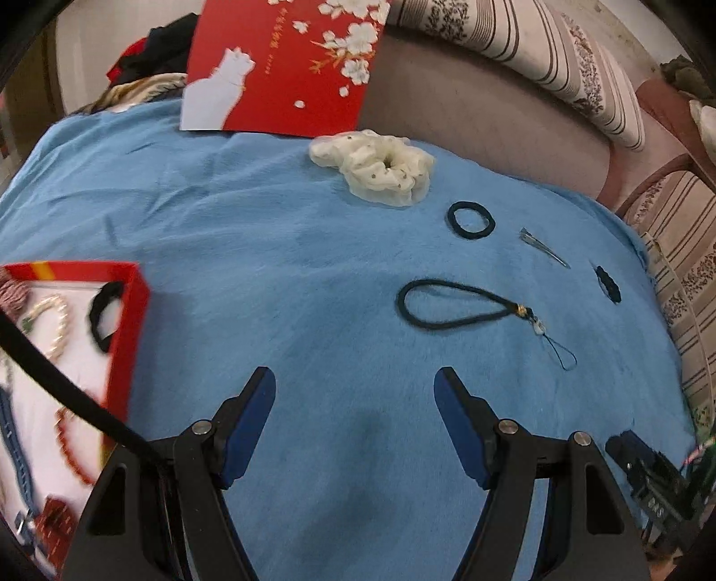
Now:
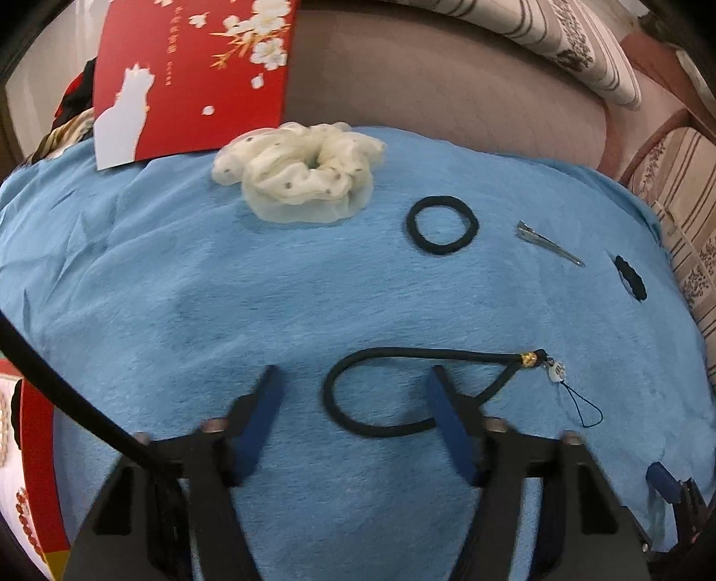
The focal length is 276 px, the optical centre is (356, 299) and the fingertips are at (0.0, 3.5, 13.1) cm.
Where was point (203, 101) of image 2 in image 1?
[295, 95]
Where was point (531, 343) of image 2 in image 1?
[523, 303]
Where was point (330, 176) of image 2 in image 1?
[400, 176]
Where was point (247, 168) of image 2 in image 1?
[348, 158]
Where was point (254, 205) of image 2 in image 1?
[350, 185]
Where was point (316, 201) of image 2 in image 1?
[390, 191]
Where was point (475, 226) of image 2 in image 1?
[492, 225]
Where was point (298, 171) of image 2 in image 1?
[381, 168]
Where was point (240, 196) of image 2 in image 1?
[334, 177]
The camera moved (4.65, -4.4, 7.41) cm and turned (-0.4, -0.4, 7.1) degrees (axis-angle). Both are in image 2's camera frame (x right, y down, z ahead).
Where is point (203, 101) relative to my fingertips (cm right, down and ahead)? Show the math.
Match in image 1: (295, 95)
Lens distortion: too large to triangulate
Depth ≈ 17.9 cm
Right of the camera ≈ -14.4 cm
Down from the camera ≈ -18.6 cm
Offset = (right, down, depth) − fingertips = (-14.4, -18.6, 17.9) − (0.0, 3.5, 13.1) = (-14.4, -22.1, 4.8) cm
Would the fingertips close on that exact spot? no
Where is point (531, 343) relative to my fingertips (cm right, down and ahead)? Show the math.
Match in image 1: (523, 303)
Lens distortion: too large to triangulate
Depth ≈ 14.1 cm
Right of the camera ≈ 10.6 cm
Down from the camera ≈ 2.7 cm
Offset = (right, down, depth) − fingertips = (10.6, 2.7, 14.1) − (0.0, 3.5, 13.1) = (10.6, -0.8, 1.0) cm
Would the fingertips close on that exact spot? no
